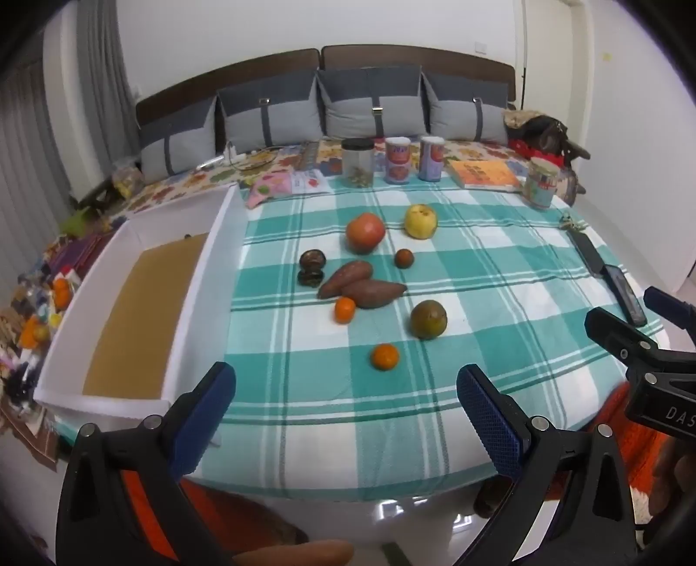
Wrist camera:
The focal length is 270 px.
Suppose a gap were cut just big enough for the yellow apple to drop through. Could the small orange near [385, 354] be dropped through it?
[A] no
[B] yes
[B] yes

If a camera's view just spans the yellow apple, would the small orange near [385, 354] at that same distance fit inside it too?
[A] yes
[B] no
[A] yes

If the lens is focused on the small orange near [385, 354], should I tell the photographer to turn the focus farther or nearer to sharpen the yellow apple?
[A] nearer
[B] farther
[B] farther

